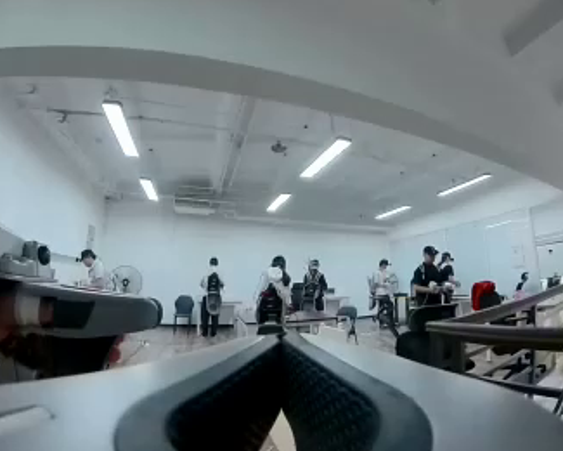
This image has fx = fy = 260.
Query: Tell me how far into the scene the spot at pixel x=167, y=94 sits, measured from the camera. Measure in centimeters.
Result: 295.7 cm.
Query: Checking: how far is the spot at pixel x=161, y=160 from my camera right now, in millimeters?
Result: 4718 mm.
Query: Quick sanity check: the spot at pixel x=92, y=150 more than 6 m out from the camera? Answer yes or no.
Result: No.
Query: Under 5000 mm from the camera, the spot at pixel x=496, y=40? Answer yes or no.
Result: Yes.
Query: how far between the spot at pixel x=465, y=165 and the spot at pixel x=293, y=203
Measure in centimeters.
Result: 414.8 cm.
